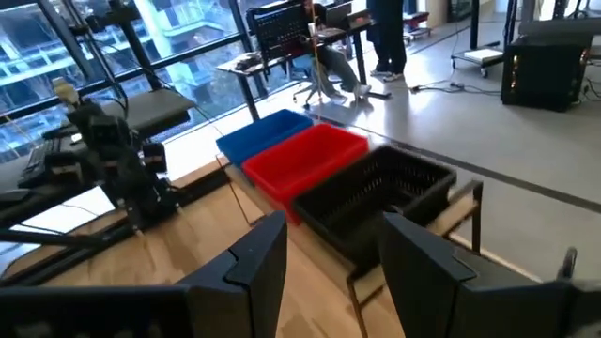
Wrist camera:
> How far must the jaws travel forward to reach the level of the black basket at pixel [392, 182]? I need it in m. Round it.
~0.28 meters
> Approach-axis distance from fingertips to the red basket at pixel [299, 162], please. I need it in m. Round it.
~0.37 meters
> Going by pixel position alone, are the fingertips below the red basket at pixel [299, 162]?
yes
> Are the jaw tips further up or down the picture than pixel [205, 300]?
up
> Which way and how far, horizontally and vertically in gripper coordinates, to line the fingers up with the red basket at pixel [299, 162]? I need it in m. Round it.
0.02 meters to the left / 0.11 meters down
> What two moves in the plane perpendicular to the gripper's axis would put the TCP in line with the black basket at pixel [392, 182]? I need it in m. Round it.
0.11 meters to the right / 0.10 meters down
